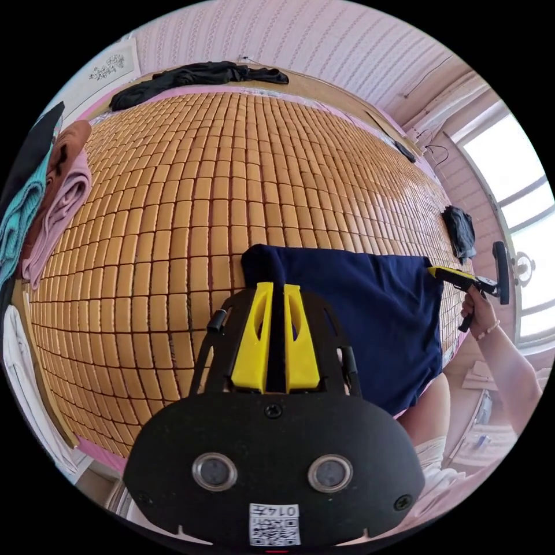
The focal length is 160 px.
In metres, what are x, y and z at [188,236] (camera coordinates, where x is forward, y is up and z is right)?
(0.180, 0.058, -0.113)

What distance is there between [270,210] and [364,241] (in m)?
0.181

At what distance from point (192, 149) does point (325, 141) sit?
32.4cm

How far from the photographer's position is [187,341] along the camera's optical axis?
0.155 metres

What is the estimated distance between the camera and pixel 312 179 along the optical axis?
26.3cm

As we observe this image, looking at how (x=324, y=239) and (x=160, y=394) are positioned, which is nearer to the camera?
(x=160, y=394)

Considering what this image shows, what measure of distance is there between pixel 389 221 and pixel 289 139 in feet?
0.985

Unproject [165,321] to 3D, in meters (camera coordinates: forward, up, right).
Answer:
(0.152, -0.043, -0.126)

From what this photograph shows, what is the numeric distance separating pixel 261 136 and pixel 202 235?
0.868 ft

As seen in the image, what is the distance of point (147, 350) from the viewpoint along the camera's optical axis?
13.9 centimetres

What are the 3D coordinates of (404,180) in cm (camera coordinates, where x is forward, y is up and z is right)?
(42.2, 37.8, 47.0)

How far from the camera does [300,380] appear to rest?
0.199 feet

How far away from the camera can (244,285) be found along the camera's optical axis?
18.5 centimetres

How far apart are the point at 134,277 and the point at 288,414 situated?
0.703 feet

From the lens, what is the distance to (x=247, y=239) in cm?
20.2

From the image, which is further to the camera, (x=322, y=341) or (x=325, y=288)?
(x=325, y=288)

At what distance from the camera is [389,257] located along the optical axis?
0.283 meters

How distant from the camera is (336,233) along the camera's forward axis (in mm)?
252

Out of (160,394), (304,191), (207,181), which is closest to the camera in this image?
(160,394)

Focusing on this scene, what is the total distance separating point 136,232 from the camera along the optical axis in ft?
0.529

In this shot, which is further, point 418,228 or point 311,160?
point 418,228

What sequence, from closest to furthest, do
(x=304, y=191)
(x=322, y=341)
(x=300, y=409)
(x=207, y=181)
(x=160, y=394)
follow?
(x=300, y=409) < (x=322, y=341) < (x=160, y=394) < (x=207, y=181) < (x=304, y=191)

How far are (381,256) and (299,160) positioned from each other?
0.249 metres
